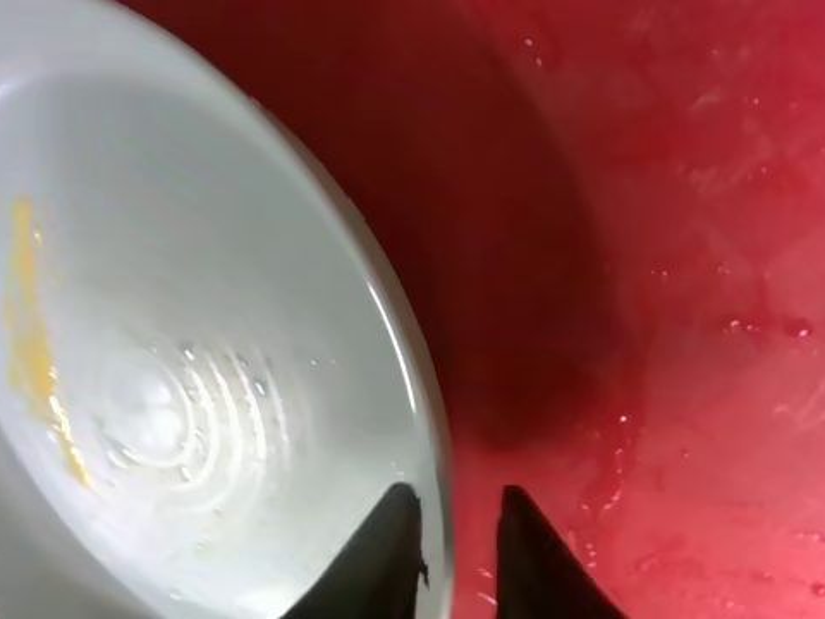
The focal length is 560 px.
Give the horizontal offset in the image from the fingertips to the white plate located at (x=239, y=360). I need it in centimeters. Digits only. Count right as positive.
-4.9
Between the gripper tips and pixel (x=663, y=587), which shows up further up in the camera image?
the gripper tips
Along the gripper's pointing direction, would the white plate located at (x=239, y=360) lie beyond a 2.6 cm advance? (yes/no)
yes
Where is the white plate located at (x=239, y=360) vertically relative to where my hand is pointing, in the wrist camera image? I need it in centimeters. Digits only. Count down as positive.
-0.8
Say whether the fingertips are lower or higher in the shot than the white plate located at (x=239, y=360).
lower
